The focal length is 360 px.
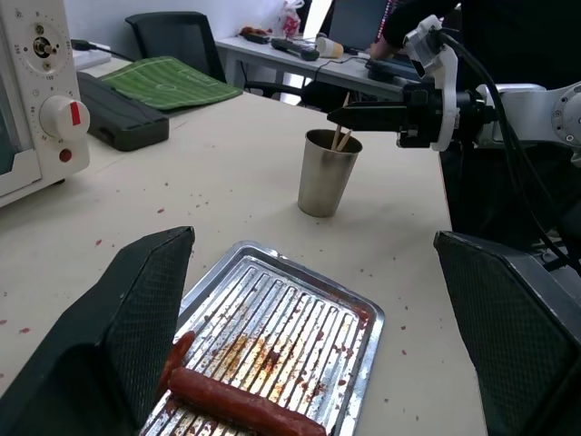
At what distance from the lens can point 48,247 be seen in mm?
287

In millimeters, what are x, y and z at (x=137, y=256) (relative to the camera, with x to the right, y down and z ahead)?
(-31, 7, 74)

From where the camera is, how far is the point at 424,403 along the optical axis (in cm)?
23.9

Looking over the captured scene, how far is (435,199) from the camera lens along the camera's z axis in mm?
506

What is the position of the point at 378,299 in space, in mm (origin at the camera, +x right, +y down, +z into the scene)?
(81, 70, 317)

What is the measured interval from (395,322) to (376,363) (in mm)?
49

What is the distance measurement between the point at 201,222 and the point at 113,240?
0.082 metres

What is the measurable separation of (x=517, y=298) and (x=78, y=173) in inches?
16.82

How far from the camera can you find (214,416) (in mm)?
209

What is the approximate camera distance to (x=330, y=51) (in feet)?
4.869

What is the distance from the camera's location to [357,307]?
0.972 ft

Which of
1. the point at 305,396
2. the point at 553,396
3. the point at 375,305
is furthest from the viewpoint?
the point at 375,305

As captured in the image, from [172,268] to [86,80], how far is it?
1.854ft

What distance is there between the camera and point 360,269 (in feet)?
1.142

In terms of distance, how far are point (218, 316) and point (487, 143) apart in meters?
0.304

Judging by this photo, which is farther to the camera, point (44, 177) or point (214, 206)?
point (214, 206)

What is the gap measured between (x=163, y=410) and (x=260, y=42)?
159.5 centimetres

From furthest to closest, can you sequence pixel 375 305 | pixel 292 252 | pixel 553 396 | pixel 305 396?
pixel 292 252 > pixel 375 305 > pixel 305 396 > pixel 553 396

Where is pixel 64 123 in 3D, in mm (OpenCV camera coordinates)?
(-187, -83, 302)

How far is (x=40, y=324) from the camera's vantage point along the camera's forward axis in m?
0.230

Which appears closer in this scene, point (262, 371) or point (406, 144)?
point (262, 371)

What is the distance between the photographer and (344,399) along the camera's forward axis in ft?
0.751

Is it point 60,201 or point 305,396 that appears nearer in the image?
point 305,396
